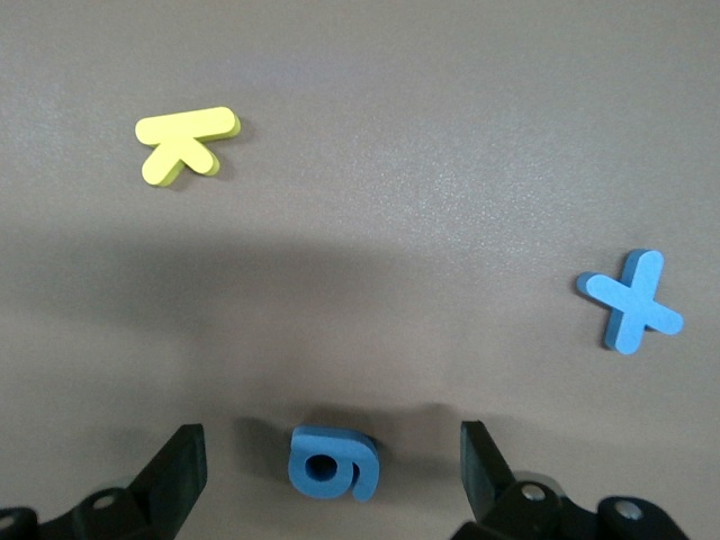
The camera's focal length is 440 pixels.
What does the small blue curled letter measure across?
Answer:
1.3 in
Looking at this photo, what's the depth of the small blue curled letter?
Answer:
6.4 in
